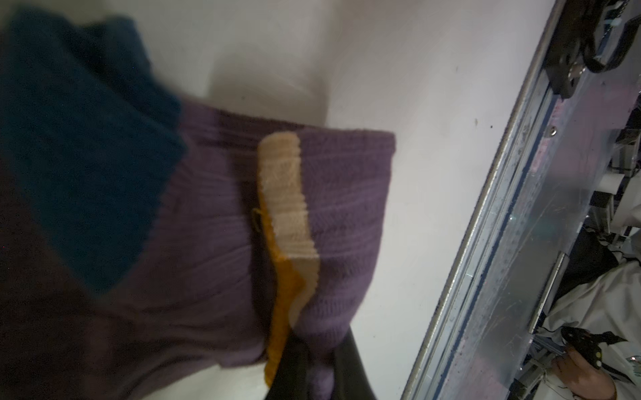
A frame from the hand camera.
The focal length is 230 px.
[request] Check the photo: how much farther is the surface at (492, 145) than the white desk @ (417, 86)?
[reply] ~2.6 inches
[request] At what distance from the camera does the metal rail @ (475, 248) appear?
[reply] ~8.1 inches
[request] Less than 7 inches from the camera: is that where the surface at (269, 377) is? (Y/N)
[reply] Y
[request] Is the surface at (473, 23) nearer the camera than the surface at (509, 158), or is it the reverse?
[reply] The surface at (473, 23)
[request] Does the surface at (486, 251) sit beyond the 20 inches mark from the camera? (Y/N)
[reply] N
